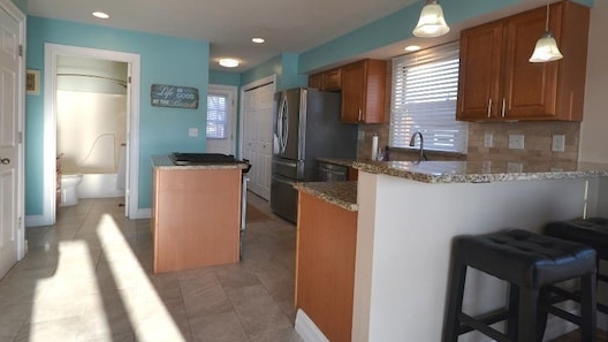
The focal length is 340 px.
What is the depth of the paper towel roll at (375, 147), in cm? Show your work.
Edge pixels: (375, 133), (374, 160)
Actual size: about 31.5 cm
Size in pixels = sqrt((375 - 374)^2 + (160 - 133)^2) = 27 px
Depth = focal length * actual size / size in pixels = 340 * 31.5 / 27 = 396.7 cm
